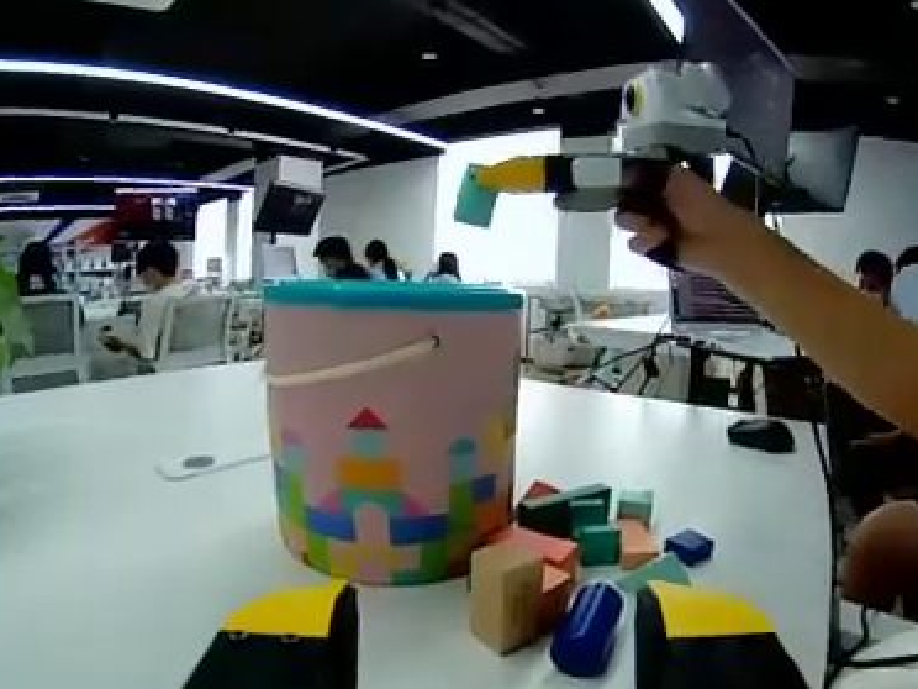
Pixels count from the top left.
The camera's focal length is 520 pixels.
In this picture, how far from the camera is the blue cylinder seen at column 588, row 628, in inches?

9.9 inches

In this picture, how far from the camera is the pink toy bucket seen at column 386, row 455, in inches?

12.5 inches

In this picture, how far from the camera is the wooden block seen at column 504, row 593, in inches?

10.2 inches

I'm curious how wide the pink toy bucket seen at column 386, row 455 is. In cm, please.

17.3 centimeters

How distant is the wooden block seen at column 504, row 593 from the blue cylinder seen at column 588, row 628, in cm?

5.0 centimeters

